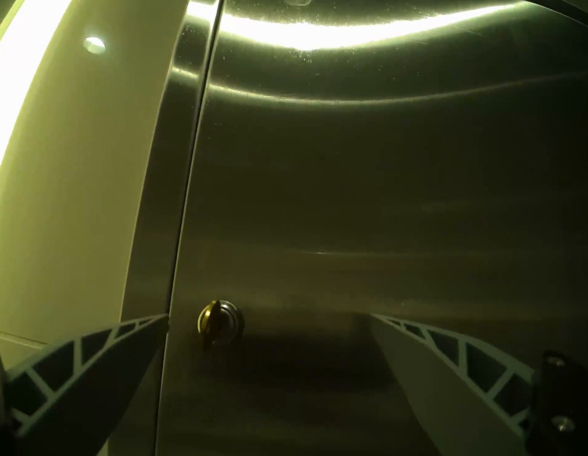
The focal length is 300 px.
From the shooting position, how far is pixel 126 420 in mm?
126

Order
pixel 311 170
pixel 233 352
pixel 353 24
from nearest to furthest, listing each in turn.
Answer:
pixel 233 352
pixel 311 170
pixel 353 24

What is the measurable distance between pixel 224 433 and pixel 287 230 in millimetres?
100

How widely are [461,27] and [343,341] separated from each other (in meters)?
0.213

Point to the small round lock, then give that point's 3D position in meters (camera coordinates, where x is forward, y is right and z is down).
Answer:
(231, 321), at (0.137, -0.029, 0.044)

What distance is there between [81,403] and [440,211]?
162 millimetres

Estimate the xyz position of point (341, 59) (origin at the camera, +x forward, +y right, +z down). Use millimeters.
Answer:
(175, 29, -100)

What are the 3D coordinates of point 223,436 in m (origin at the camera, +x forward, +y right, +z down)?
(0.125, -0.031, 0.095)

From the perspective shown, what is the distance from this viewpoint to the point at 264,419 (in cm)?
12.7

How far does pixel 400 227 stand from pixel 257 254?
72 millimetres

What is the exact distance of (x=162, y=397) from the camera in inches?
5.09

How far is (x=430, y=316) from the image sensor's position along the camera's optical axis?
139 mm

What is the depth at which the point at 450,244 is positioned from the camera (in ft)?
0.484

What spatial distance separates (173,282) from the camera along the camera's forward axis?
14.3 centimetres

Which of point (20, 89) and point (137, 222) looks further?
point (20, 89)

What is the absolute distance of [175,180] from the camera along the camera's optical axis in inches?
6.17

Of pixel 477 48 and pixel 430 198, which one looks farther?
pixel 477 48

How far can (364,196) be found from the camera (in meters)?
0.153
